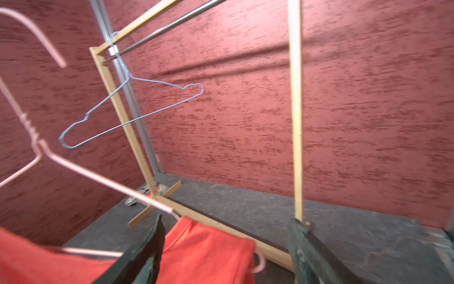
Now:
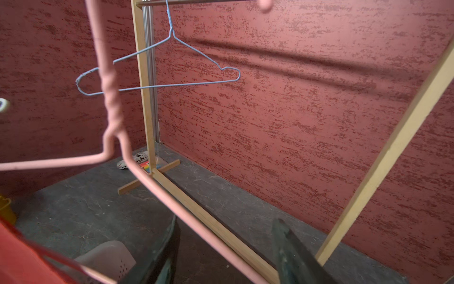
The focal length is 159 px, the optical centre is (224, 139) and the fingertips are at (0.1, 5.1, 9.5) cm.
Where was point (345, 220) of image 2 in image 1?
[295, 175]
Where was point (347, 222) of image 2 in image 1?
[297, 175]
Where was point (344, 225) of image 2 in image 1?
[296, 178]
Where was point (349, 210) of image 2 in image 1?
[294, 165]
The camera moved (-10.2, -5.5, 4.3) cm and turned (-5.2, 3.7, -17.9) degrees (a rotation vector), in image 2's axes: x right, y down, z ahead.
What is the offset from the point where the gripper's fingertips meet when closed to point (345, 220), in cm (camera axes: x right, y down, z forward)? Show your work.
In image 1: (295, 175)
Lens distortion: small
With the camera's turn undone = (295, 175) rotated by (5.2, -3.7, 17.9) degrees = (270, 177)
Shift in x = 270 - 345 = -75 px
Pixels from centre = 270 - 224 = 46 px
Depth = (focal length * move right - pixels from centre * move ahead) / shift = (159 * (-10.2) - 46 * 4.3) / (-75) = (-1621.8 - 197.8) / (-75) = -1819.6 / (-75) = 24.3 cm
Right of the camera: about 18.5 cm
Down from the camera: about 11.6 cm
Offset = (right, down, depth) - fingertips = (18.5, 11.6, 24.3) - (0.1, 5.1, 9.5) = (18.4, 6.5, 14.8) cm
Would closing now pinch that exact spot? no
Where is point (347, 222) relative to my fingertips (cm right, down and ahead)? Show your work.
In image 1: (297, 175)
Lens distortion: small
With the camera's turn undone = (297, 175) rotated by (5.2, -3.7, 17.9) degrees = (272, 178)
Shift in x = 272 - 347 = -75 px
Pixels from centre = 272 - 224 = 48 px
Depth = (focal length * move right - pixels from centre * move ahead) / shift = (159 * (-10.2) - 48 * 4.3) / (-75) = (-1621.8 - 206.4) / (-75) = -1828.2 / (-75) = 24.4 cm
Right of the camera: about 19.0 cm
Down from the camera: about 12.0 cm
Offset = (right, down, depth) - fingertips = (19.0, 12.0, 24.4) - (0.1, 5.1, 9.5) = (18.9, 6.9, 14.9) cm
Would closing now pinch that exact spot? no
